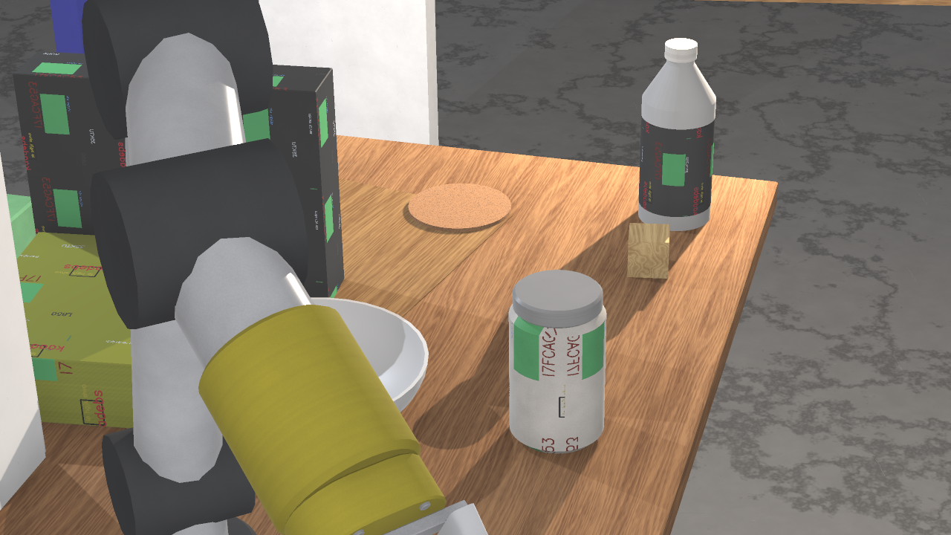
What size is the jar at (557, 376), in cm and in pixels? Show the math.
True size ≈ 14.0 cm
Endpoints: (557, 270), (557, 453)
Size in the image = 453 - 270 = 183 px
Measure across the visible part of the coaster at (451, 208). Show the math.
True size ≈ 10.0 cm
Endpoints: (409, 208), (510, 208)
Size in the image = 510 - 409 = 101 px
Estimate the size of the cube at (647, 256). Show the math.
True size ≈ 4.9 cm
Endpoints: (647, 277), (649, 223)
Size in the image = sqrt((649 - 647)^2 + (277 - 223)^2) = 54 px
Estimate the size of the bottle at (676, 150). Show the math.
True size ≈ 18.4 cm
Endpoints: (673, 230), (681, 38)
Size in the image = sqrt((681 - 673)^2 + (230 - 38)^2) = 192 px
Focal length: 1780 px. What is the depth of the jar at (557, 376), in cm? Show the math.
Distance from the camera = focal length * true size / size in the image = 1780 * 14.0 / 183 = 136.2 cm
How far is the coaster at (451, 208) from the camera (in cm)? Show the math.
Distance from the camera = focal length * true size / size in the image = 1780 * 10.0 / 101 = 176.2 cm
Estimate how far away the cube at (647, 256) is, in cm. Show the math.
Distance from the camera = focal length * true size / size in the image = 1780 * 4.9 / 54 = 161.5 cm
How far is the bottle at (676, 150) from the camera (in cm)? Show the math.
Distance from the camera = focal length * true size / size in the image = 1780 * 18.4 / 192 = 170.6 cm
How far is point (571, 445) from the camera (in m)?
1.36
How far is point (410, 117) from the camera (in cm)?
308.9
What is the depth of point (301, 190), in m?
1.53
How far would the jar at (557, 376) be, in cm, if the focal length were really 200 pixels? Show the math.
Distance from the camera = focal length * true size / size in the image = 200 * 14.0 / 183 = 15.3 cm
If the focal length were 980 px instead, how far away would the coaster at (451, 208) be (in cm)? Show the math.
Distance from the camera = focal length * true size / size in the image = 980 * 10.0 / 101 = 97.0 cm
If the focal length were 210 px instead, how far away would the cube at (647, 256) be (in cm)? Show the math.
Distance from the camera = focal length * true size / size in the image = 210 * 4.9 / 54 = 19.1 cm
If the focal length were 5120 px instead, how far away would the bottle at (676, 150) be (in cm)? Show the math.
Distance from the camera = focal length * true size / size in the image = 5120 * 18.4 / 192 = 490.7 cm
